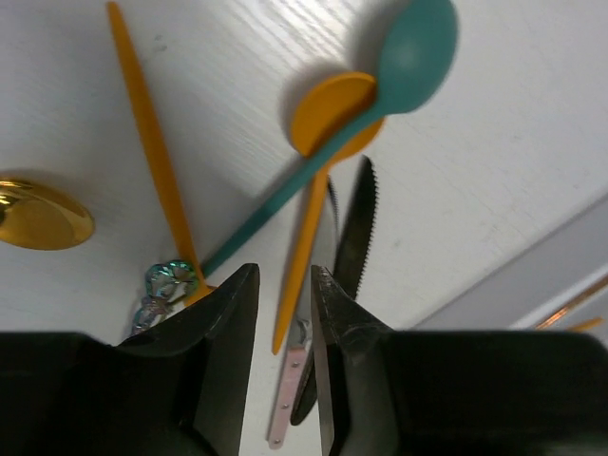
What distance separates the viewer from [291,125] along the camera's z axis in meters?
0.16

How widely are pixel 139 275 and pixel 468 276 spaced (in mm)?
205

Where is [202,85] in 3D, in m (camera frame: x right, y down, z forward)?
(-0.037, -0.058, 0.146)

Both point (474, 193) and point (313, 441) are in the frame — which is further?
point (313, 441)

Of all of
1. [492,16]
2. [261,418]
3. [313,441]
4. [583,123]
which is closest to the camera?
[492,16]

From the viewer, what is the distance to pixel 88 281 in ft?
0.60

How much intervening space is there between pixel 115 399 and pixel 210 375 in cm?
3.1

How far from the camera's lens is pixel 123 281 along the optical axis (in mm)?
186

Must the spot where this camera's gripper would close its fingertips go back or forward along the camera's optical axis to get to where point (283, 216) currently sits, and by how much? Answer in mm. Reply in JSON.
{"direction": "forward", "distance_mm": 39}

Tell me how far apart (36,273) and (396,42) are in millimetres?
186

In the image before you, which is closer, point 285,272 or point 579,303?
point 285,272

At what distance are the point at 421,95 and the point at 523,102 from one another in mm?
72

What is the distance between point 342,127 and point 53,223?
12.4 cm

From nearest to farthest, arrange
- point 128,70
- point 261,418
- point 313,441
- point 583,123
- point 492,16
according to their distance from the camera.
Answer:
point 128,70 → point 492,16 → point 583,123 → point 261,418 → point 313,441

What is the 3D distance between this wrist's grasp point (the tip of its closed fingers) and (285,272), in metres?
0.06

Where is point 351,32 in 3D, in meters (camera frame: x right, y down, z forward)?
(0.022, -0.080, 0.149)

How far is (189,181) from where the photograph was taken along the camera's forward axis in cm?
16.6

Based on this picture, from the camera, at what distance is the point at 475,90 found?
0.578 ft

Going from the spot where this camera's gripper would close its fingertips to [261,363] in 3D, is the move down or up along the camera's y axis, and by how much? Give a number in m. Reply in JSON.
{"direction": "down", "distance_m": 0.070}

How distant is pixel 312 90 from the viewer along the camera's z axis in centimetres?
14.4

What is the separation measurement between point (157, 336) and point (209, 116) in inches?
4.07

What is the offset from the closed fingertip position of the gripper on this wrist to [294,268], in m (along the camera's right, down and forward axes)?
(0.004, 0.003, 0.054)

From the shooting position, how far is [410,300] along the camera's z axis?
0.813ft

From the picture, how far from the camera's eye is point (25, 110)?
0.14 metres

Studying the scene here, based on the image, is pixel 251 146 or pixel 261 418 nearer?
pixel 251 146

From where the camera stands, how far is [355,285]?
22.3 cm

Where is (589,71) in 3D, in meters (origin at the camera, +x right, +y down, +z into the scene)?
(0.147, -0.080, 0.186)
